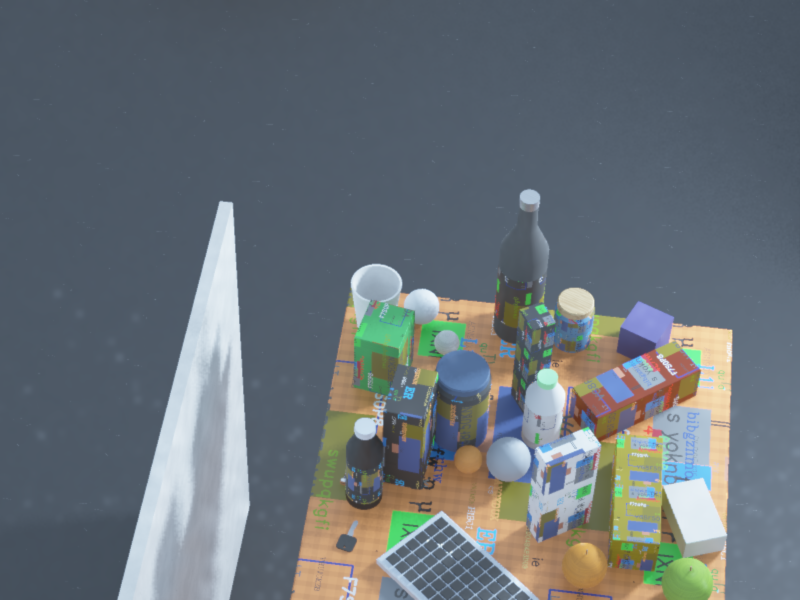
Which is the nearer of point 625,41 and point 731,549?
point 731,549

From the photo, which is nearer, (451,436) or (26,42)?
(451,436)

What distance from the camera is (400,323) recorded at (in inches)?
123.76

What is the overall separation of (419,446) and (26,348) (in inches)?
53.43

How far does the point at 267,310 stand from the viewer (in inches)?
165.17

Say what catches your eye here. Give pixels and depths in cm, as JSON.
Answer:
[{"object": "key", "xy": [347, 539], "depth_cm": 302.6}, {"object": "box", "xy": [693, 518], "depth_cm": 302.1}]

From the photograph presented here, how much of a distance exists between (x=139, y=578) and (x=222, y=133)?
188.1cm

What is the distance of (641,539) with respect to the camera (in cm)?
295.5

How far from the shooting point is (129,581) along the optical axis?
9.143ft

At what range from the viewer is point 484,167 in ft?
14.69

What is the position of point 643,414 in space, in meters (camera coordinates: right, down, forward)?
(0.376, 0.177, 3.171)

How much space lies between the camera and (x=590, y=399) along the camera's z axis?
312.9 centimetres

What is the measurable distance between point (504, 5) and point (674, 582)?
2199 millimetres

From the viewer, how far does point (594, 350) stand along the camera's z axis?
3277 mm

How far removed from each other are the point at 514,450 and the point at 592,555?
0.21 m

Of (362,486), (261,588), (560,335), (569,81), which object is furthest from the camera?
(569,81)

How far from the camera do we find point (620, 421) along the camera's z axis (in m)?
3.15

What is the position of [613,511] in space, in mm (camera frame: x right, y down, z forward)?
(311, 308, 2989)
